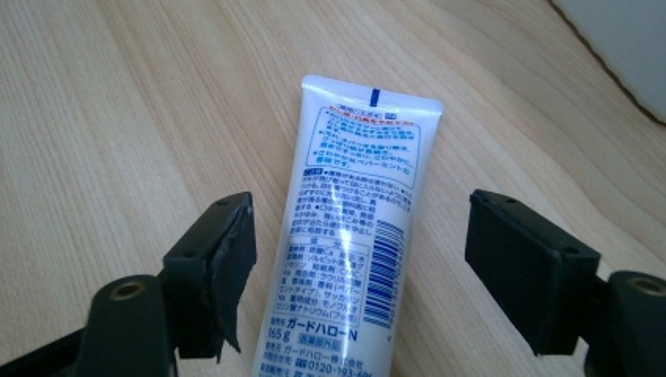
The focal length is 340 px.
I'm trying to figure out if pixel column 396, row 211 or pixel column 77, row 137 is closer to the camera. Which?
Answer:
Pixel column 396, row 211
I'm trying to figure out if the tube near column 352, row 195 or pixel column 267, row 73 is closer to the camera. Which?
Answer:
The tube near column 352, row 195
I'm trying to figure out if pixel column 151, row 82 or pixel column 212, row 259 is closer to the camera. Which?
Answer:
Pixel column 212, row 259
